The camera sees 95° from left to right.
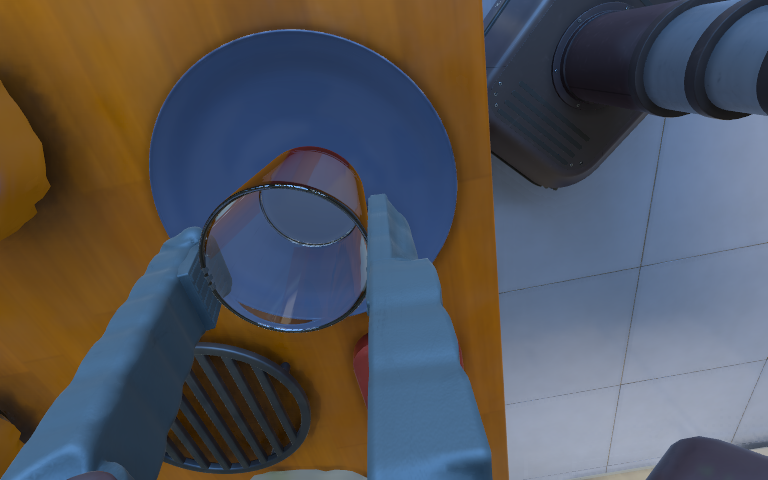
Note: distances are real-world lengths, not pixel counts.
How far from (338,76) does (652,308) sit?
5.059ft

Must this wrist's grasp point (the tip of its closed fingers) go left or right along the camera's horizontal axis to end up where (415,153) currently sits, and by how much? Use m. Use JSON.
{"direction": "right", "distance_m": 0.027}

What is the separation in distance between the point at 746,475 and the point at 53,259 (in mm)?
377

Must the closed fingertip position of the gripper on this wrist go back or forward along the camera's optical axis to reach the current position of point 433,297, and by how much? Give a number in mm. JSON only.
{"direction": "back", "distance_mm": 93}

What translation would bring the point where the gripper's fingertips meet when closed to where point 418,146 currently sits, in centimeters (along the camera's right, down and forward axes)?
(2.9, -5.3, 3.5)

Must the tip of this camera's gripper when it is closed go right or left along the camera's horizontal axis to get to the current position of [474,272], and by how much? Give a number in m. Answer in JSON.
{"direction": "right", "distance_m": 0.081}

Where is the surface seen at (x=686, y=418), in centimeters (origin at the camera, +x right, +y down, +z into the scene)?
(139.5, 82.3, 162.1)

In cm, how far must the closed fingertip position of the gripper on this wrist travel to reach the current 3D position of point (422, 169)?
6.7

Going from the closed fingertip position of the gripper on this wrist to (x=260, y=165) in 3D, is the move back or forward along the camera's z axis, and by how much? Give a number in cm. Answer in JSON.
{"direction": "forward", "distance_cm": 4.2}

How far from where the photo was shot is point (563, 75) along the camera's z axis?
71.9cm

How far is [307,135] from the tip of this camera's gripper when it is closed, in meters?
0.082

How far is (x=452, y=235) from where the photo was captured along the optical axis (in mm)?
274

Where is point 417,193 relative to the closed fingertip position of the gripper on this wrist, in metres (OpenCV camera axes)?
(0.030, -0.025, 0.052)

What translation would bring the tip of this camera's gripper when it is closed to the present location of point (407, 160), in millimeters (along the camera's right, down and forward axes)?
(22, -46, 42)

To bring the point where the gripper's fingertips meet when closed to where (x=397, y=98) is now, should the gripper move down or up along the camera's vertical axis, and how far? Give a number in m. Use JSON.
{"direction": "up", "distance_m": 0.078}

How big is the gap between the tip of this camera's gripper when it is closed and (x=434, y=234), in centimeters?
7.4

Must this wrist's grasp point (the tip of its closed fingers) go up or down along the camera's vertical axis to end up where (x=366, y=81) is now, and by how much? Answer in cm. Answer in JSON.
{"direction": "up", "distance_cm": 8.6}

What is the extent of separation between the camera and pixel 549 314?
4.246ft

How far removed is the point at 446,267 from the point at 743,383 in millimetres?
2045

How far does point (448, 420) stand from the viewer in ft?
0.218
